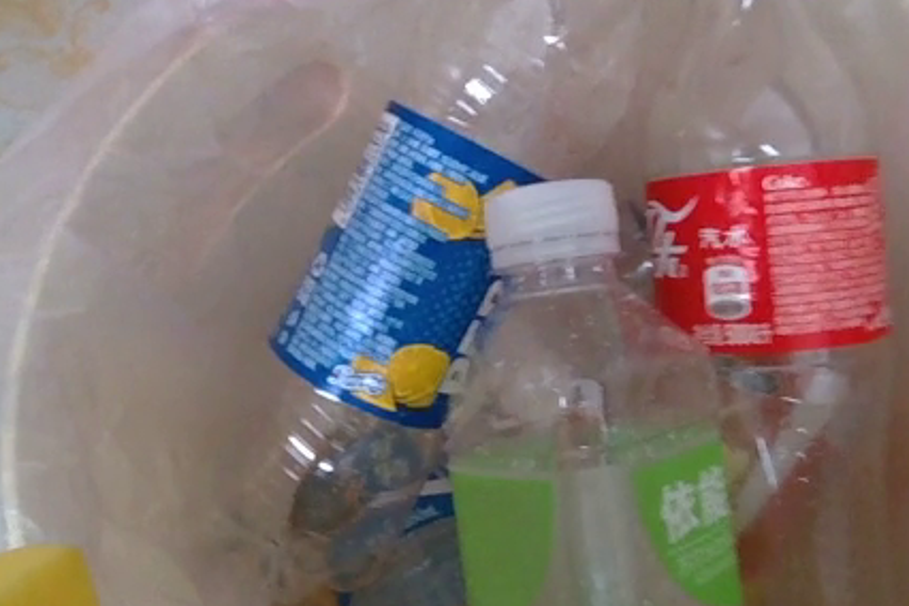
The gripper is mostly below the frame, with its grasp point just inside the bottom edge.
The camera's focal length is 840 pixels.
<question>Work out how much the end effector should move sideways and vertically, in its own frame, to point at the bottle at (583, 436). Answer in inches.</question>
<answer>The gripper should go 0.6 inches right and 1.4 inches down.</answer>
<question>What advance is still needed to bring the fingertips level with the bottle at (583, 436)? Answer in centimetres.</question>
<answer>I'd say 7.6 centimetres.</answer>
